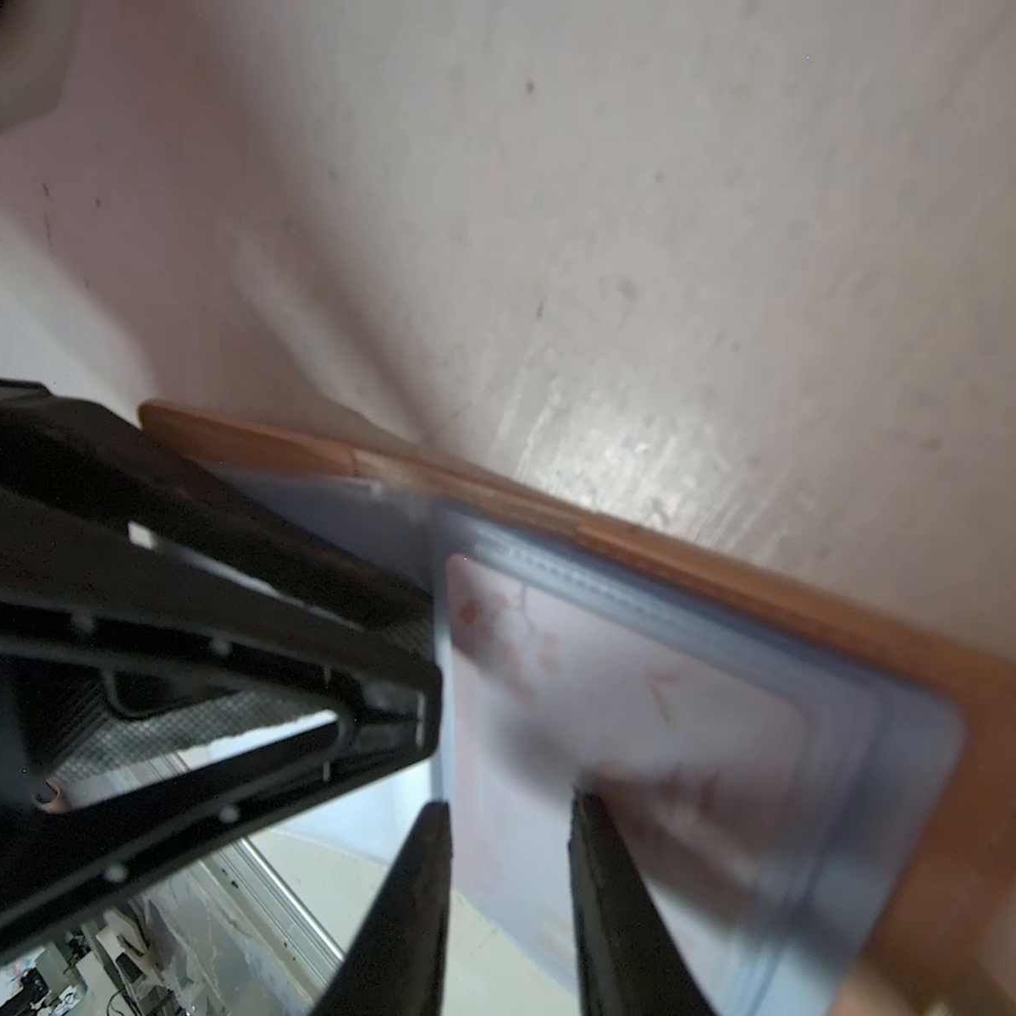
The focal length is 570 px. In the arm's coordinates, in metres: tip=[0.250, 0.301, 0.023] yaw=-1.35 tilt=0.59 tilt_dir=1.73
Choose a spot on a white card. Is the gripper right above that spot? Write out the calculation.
White card: at (638, 703)
Spot straight below the gripper: (554, 785)
Gap right in the picture: about 0.014 m
Gap up in the picture: about 0.025 m
Picture right, in the arm's axes = (cos(yaw), sin(yaw)) = (cos(-1.35), sin(-1.35)) = (0.219, -0.976)
Picture up, in the arm's axes = (-sin(yaw), cos(yaw)) = (0.976, 0.219)
Move = gap right * picture right + gap up * picture up = 0.014 * (0.219, -0.976) + 0.025 * (0.976, 0.219) = (0.027, -0.008) m
Target = tip + move = (0.250, 0.301) + (0.027, -0.008) = (0.277, 0.293) m
Length of the move = sqrt(0.027^2 + (-0.008)^2) = 0.028 m
Lined up (within 0.02 m)? 0.028 >= 0.02, so no
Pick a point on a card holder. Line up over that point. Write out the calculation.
Card holder: at (1007, 748)
Spot straight below the gripper: (554, 785)
Gap right in the picture: about 0.054 m
Gap up in the picture: about 0.037 m
Picture right, in the arm's axes = (cos(yaw), sin(yaw)) = (cos(-1.35), sin(-1.35)) = (0.219, -0.976)
Picture up, in the arm's axes = (-sin(yaw), cos(yaw)) = (0.976, 0.219)
Move = gap right * picture right + gap up * picture up = 0.054 * (0.219, -0.976) + 0.037 * (0.976, 0.219) = (0.048, -0.045) m
Target = tip + move = (0.250, 0.301) + (0.048, -0.045) = (0.298, 0.256) m
Length of the move = sqrt(0.048^2 + (-0.045)^2) = 0.066 m
Already lined up (within 0.02 m)? 0.066 >= 0.02, so no
